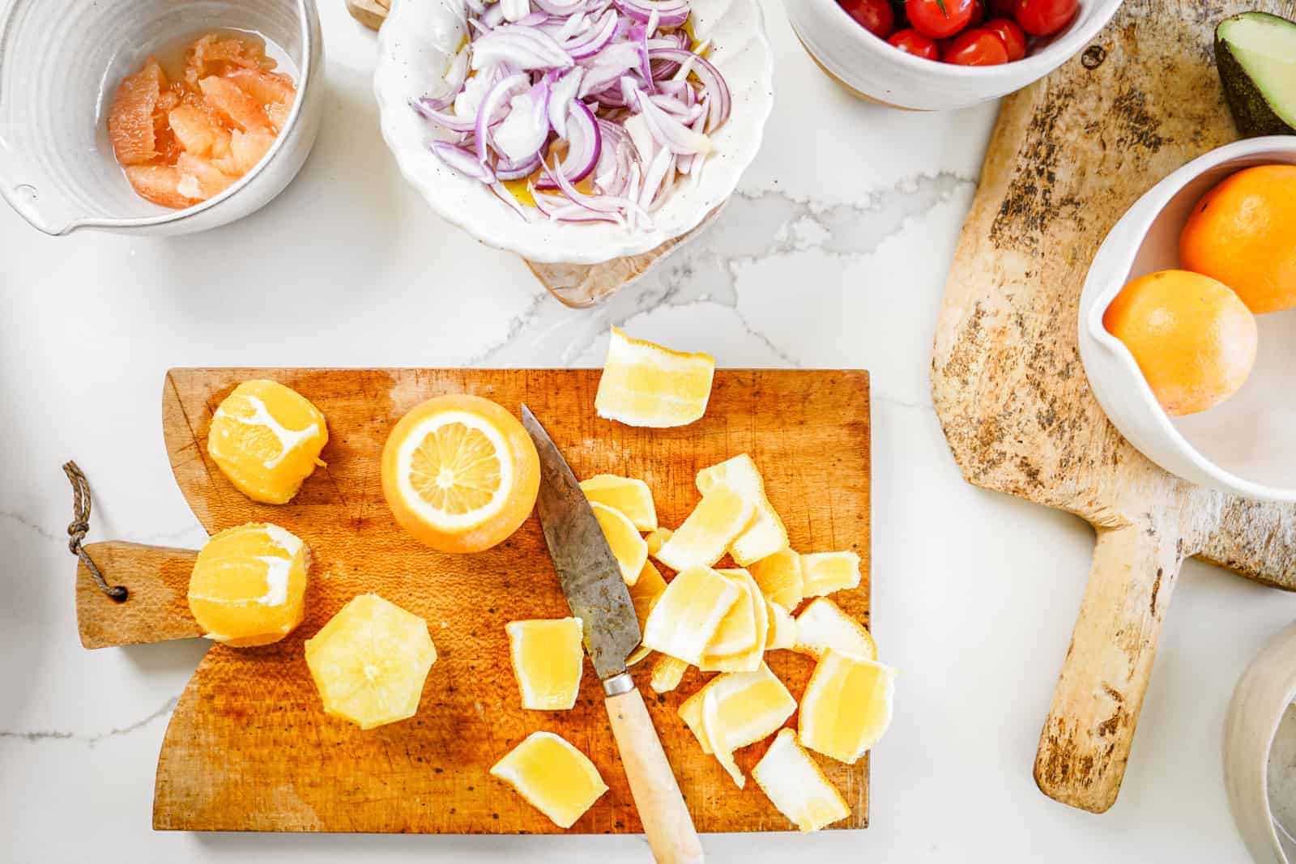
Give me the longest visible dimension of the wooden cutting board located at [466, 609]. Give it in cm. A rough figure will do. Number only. 43
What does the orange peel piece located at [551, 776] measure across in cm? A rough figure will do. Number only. 4
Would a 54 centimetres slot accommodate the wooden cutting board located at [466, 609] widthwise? yes
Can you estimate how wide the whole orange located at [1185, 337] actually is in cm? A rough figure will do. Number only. 7
